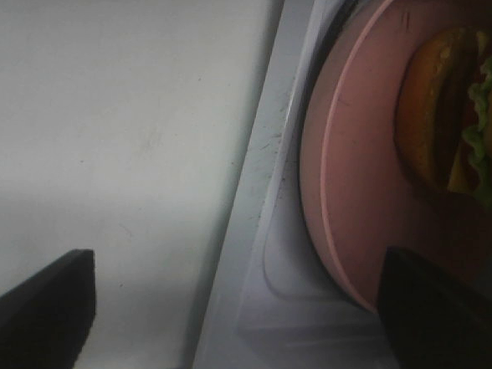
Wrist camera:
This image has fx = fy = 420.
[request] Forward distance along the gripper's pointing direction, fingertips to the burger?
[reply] Approximately 161 mm
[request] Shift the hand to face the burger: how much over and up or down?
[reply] 139 mm right, 13 mm up
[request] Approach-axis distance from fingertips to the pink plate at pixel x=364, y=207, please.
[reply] Approximately 151 mm
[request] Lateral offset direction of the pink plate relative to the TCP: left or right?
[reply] Right
